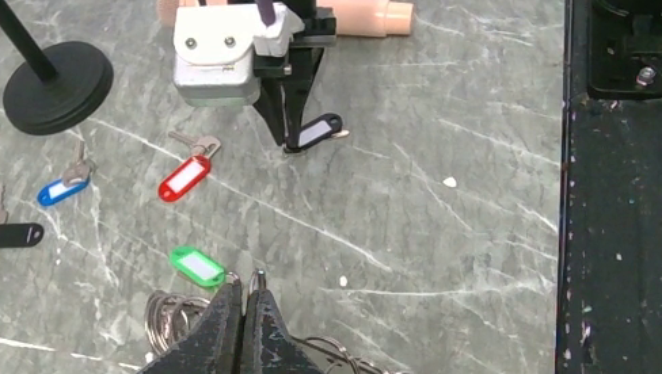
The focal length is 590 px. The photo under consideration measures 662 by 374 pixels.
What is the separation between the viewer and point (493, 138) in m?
0.45

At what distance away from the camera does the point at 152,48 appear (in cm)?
57.2

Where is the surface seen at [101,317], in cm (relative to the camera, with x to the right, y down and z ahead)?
(-16.9, 9.6, 40.9)

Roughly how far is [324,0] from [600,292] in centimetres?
32.1

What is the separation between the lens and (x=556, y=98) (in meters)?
0.46

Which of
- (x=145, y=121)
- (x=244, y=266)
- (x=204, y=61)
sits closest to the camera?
(x=204, y=61)

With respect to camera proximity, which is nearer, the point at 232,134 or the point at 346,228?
the point at 346,228

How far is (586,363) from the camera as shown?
34.6 centimetres

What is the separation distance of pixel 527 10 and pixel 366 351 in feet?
1.06

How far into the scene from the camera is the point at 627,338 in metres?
0.35

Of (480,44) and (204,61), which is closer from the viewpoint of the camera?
(204,61)

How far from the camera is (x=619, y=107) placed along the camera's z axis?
0.44 metres

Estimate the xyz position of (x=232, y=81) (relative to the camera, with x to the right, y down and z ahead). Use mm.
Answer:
(-49, -51, 290)

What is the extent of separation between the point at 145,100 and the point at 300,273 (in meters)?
0.24

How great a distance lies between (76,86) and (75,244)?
6.61 inches

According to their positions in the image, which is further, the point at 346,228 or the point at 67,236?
the point at 67,236

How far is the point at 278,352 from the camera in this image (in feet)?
0.32

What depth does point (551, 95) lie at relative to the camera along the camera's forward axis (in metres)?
0.46

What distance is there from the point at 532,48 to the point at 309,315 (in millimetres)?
282

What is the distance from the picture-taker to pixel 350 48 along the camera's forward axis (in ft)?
1.73

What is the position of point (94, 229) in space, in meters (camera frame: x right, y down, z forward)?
(-0.191, 0.034, 0.455)

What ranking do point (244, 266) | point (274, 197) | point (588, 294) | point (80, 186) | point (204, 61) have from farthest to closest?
point (80, 186), point (274, 197), point (244, 266), point (588, 294), point (204, 61)

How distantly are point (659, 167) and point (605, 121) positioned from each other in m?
0.05
